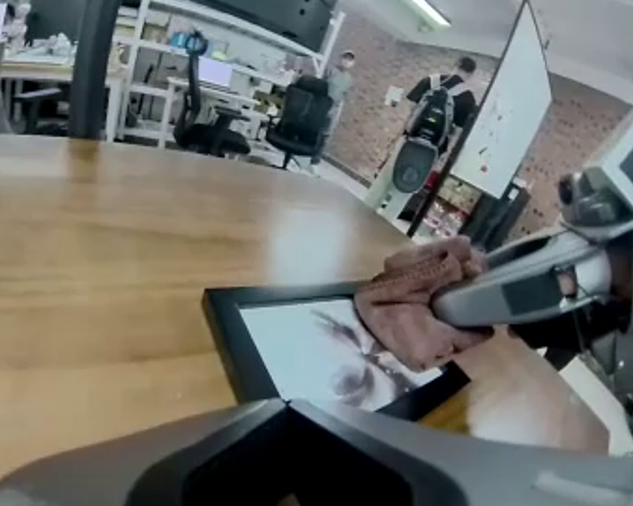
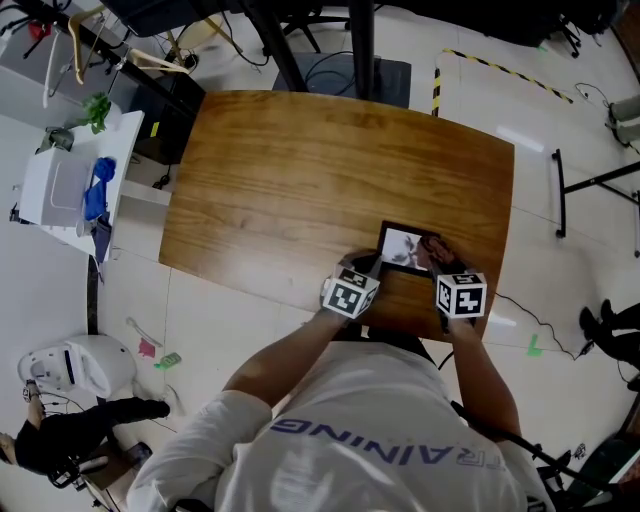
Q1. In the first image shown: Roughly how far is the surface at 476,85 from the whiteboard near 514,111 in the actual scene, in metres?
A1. About 2.21 metres

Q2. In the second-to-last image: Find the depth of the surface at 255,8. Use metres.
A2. About 0.42 metres

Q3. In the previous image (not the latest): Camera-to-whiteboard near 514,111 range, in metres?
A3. About 1.24 metres

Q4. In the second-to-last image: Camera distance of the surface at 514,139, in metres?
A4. About 1.41 metres

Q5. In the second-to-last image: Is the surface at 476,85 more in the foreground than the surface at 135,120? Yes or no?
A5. No

